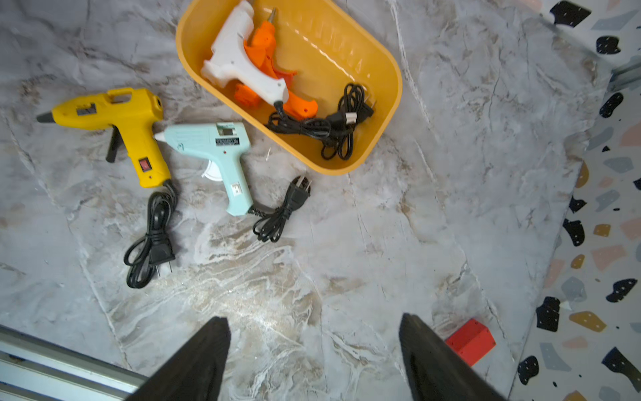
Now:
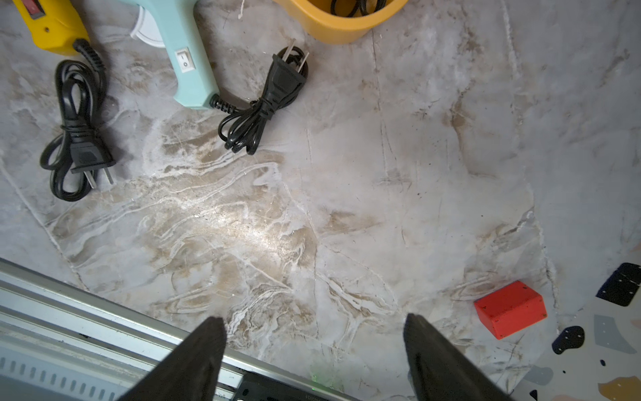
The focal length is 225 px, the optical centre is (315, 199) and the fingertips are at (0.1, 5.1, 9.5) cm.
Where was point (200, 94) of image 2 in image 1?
[244, 208]
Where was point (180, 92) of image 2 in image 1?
[231, 207]
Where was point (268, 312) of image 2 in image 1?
[285, 371]
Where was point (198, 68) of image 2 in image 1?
[244, 192]
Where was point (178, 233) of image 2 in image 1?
[215, 306]
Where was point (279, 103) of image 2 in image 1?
[294, 209]
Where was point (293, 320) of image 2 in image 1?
[306, 377]
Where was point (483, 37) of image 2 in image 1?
[410, 162]
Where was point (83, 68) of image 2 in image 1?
[168, 196]
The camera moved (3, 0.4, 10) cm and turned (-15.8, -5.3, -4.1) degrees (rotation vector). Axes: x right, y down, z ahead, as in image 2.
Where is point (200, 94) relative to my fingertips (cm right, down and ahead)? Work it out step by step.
Match in image 1: (244, 208)
Lens distortion: small
With the camera's turn undone = (244, 208) rotated by (15.8, 5.3, 4.1) degrees = (266, 141)
Disparity in x = 266 − 200 = 66 px
Pixels from centre = 266 − 315 = -49 px
Depth = (focal length × move right − pixels from centre × move ahead) / disparity = (225 × 3 − (-49) × 10) / 66 = (675 − (-490)) / 66 = 1165 / 66 = 17.7 cm
Right of the camera ≈ -9.1 cm
Down from the camera ≈ -7.7 cm
From the fingertips = (right, down, depth) − fingertips = (-9.1, -7.7, 17.7) − (0.1, 5.1, 9.5) = (-9.2, -12.8, 8.2) cm
Between the fingers? no
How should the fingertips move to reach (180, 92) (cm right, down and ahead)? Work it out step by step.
Match in image 1: (231, 207)
Lens distortion: small
With the camera's turn undone = (231, 207) rotated by (15.8, 5.3, 4.1) degrees = (254, 139)
Disparity in x = 254 − 180 = 74 px
Pixels from centre = 254 − 315 = -61 px
Depth = (focal length × move right − pixels from centre × move ahead) / disparity = (225 × 3 − (-61) × 10) / 74 = (675 − (-610)) / 74 = 1285 / 74 = 17.4 cm
Right of the camera ≈ -10.5 cm
Down from the camera ≈ -7.7 cm
From the fingertips = (right, down, depth) − fingertips = (-10.5, -7.7, 17.4) − (0.1, 5.1, 9.5) = (-10.6, -12.8, 7.9) cm
Between the fingers? no
